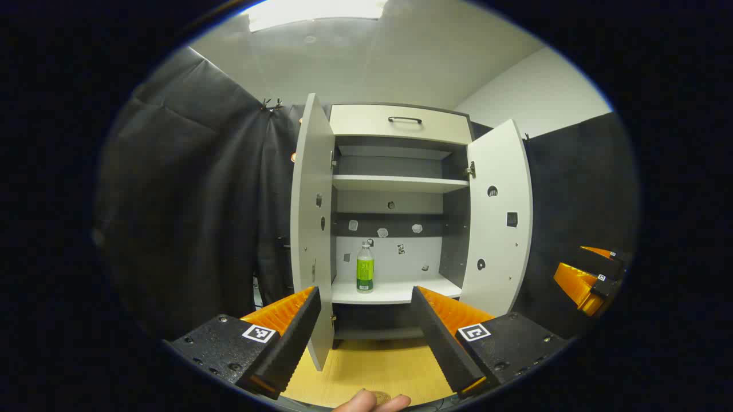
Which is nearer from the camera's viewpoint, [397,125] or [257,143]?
[397,125]

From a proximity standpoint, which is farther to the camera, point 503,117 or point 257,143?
point 503,117

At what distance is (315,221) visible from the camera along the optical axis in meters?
0.375

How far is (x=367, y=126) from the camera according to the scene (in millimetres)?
544

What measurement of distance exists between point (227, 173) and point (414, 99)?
222.4 cm

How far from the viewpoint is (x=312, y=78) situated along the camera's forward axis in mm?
1509

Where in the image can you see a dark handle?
(405, 119)

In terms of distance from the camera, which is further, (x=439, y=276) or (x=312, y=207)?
(x=439, y=276)

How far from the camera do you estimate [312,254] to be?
0.347 meters

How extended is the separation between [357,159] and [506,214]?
0.643m

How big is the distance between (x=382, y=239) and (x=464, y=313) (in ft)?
2.244

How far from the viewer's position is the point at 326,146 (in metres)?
0.440

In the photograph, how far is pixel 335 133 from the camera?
542mm

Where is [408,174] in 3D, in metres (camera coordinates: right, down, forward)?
(0.194, -0.176, 0.797)

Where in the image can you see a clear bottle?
(365, 268)

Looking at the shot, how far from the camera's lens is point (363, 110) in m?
0.547

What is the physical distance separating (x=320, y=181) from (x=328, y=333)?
505 mm

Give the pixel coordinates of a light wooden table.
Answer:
(366,366)

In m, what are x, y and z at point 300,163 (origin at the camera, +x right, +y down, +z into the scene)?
(-0.106, -0.084, 0.279)

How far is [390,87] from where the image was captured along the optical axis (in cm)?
171.8
